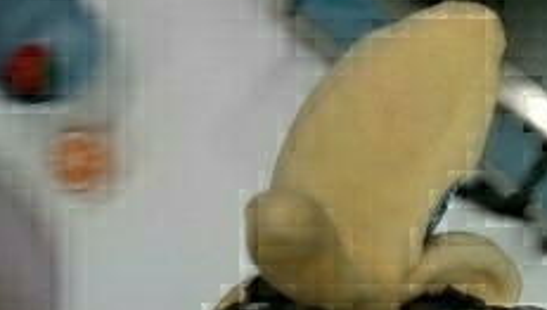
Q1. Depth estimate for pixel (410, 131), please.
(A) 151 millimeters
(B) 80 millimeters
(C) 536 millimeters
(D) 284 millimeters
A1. A

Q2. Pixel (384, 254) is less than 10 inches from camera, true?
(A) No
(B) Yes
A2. B

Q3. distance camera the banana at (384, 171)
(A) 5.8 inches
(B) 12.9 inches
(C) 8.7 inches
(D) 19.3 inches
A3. A

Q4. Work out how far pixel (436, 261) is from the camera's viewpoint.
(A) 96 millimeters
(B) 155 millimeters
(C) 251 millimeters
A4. B

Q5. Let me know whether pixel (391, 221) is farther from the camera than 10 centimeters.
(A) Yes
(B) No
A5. A

